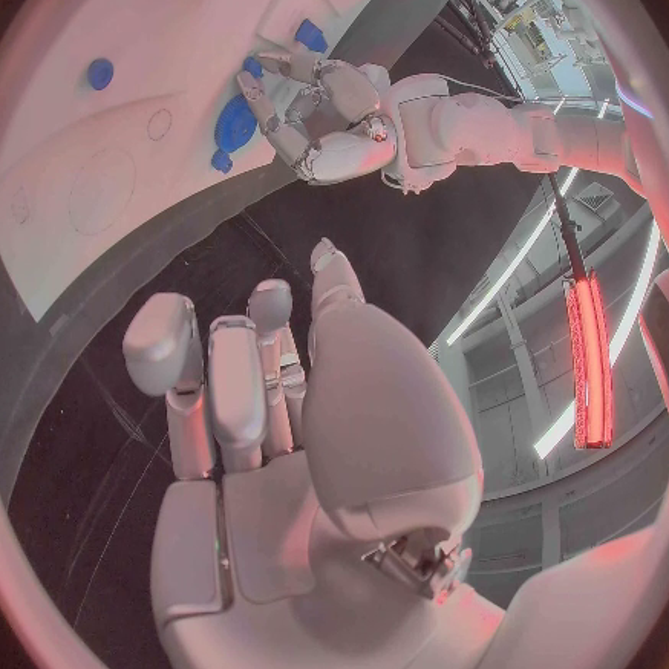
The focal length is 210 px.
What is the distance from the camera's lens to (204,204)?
0.240m

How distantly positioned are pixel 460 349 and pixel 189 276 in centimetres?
305.7

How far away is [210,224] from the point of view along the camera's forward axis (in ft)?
0.955

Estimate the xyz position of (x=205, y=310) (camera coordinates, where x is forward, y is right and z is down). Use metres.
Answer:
(0.666, -0.473, -0.069)

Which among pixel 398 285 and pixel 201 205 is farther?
pixel 398 285

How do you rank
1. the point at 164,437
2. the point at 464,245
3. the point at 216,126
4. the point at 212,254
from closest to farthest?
the point at 216,126 → the point at 164,437 → the point at 212,254 → the point at 464,245

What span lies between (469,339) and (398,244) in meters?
2.554

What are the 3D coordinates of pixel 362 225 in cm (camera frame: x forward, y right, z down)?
(85.8, 12.4, -38.6)

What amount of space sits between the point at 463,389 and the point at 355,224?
225.3cm

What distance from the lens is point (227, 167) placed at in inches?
7.73

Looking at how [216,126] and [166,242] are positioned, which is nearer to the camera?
[216,126]

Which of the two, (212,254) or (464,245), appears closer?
(212,254)

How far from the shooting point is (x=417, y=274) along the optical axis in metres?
0.984

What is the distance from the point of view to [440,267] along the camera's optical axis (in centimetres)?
95.5

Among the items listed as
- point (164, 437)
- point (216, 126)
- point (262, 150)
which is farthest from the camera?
point (164, 437)

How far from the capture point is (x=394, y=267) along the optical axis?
961 millimetres

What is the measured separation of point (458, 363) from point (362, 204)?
2.313m

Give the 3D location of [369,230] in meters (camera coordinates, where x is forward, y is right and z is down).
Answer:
(0.868, 0.159, -0.373)

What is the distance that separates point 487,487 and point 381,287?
7.244 ft

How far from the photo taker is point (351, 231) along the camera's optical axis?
0.874 metres

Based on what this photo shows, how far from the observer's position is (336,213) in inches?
32.80

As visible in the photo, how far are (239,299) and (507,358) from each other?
10.232 feet

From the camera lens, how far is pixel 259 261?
845 millimetres
